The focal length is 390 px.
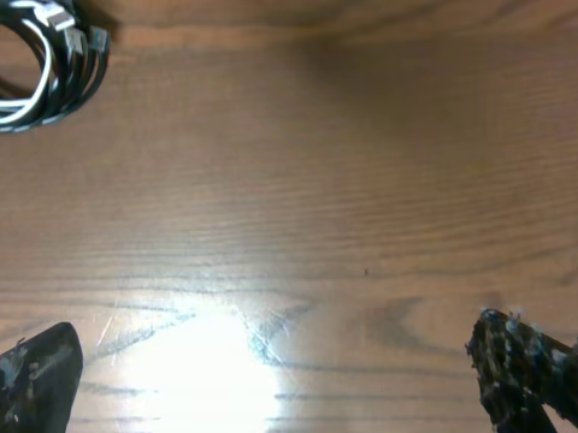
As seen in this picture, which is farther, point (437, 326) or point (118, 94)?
point (437, 326)

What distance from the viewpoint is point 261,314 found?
278 mm

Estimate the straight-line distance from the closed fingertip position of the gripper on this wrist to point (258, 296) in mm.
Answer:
184

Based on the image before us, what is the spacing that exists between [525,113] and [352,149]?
0.398 ft

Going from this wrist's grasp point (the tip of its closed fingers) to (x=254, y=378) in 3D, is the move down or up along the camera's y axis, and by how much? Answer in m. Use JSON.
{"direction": "down", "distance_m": 0.083}

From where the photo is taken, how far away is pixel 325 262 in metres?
0.278

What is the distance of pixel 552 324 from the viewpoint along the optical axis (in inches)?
11.41

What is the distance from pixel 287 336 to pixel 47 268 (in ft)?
0.584

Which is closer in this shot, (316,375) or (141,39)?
(141,39)

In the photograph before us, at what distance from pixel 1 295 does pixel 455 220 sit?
1.075 ft

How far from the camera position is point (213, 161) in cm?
26.7

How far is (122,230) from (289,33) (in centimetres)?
17.8

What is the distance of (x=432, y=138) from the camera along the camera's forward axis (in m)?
0.274

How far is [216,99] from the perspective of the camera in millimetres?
264

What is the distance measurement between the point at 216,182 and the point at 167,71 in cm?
8.2

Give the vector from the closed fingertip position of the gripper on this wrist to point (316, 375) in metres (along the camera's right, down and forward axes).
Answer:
(0.025, 0.081, 0.190)

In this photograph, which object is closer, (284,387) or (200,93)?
(200,93)

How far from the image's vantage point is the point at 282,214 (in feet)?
0.895

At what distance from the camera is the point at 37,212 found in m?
0.263

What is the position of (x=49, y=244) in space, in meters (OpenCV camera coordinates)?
(-0.170, 0.020, 0.266)

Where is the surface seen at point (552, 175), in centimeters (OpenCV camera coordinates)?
(18.2, -2.9, 28.1)

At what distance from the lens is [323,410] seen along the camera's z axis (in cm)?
28.7

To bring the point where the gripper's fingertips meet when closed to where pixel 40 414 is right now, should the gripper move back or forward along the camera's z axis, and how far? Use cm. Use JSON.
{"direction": "back", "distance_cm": 1.7}

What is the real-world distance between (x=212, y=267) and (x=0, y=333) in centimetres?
16.3

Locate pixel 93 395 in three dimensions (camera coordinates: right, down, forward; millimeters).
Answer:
(-144, 132, 277)
